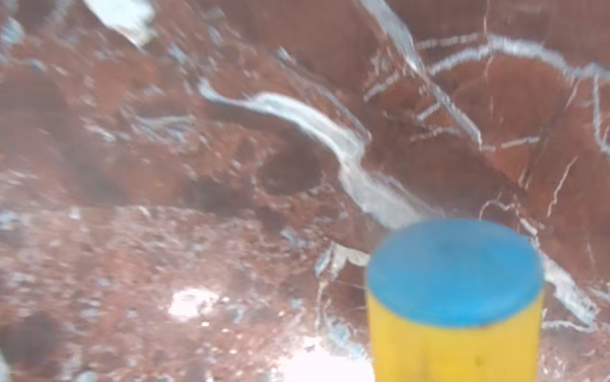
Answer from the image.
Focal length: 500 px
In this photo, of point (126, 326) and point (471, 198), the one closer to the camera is point (471, 198).
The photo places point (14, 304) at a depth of 16.6 centimetres.
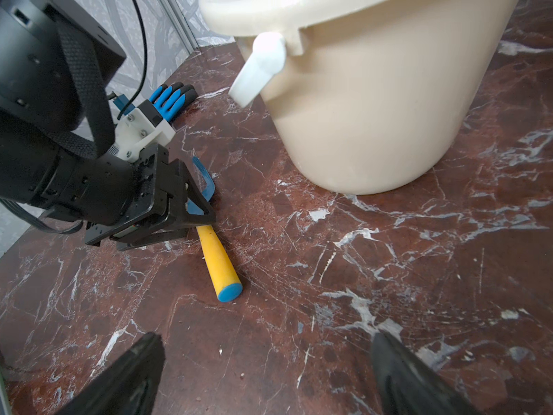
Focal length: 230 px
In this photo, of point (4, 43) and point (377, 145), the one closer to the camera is point (4, 43).
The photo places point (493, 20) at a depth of 12.5 centimetres.
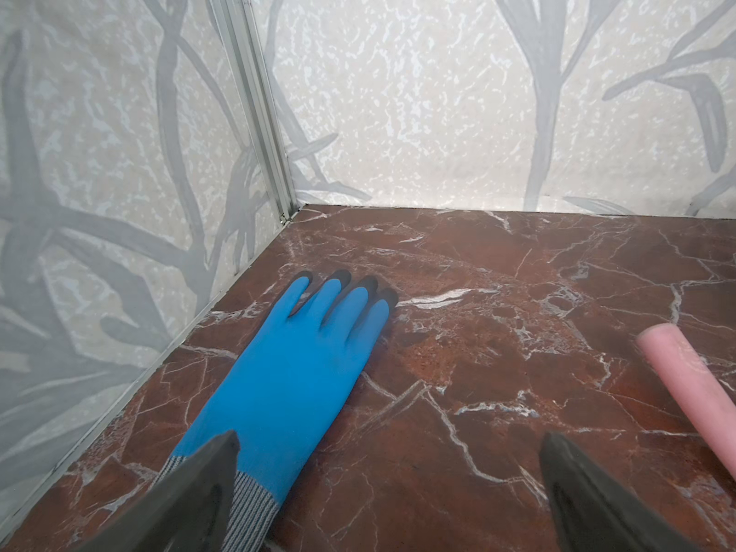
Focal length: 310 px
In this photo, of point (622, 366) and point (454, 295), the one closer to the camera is point (622, 366).
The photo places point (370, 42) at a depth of 38.9 centimetres.
